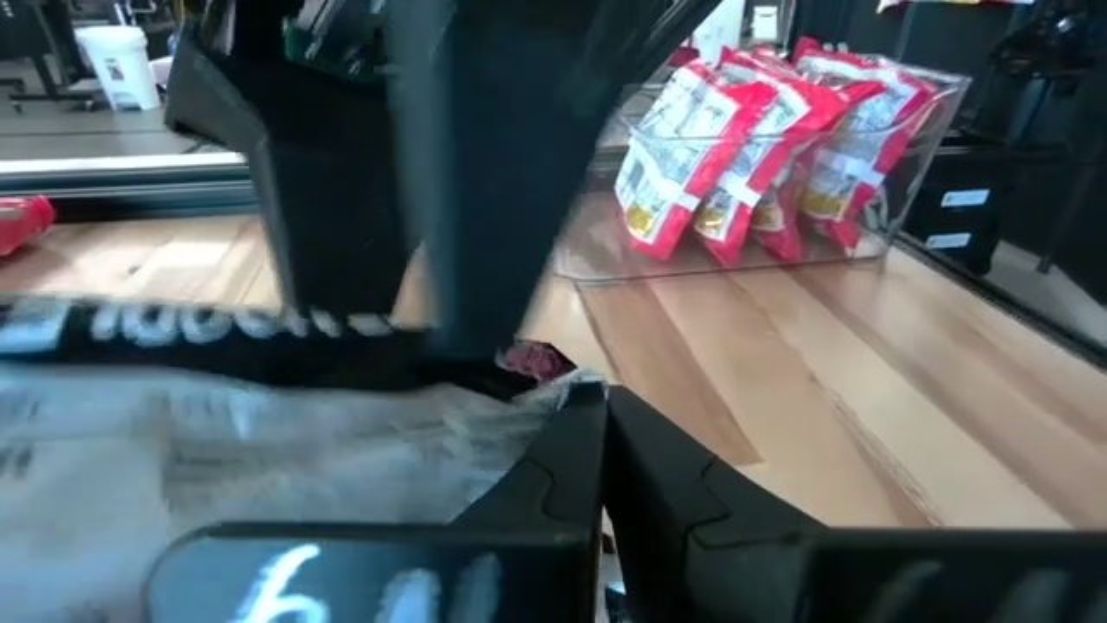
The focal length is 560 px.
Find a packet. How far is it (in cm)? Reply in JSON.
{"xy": [704, 113], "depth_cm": 31.2}
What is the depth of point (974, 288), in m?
0.328
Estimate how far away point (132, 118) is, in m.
4.168
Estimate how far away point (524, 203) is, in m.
0.076
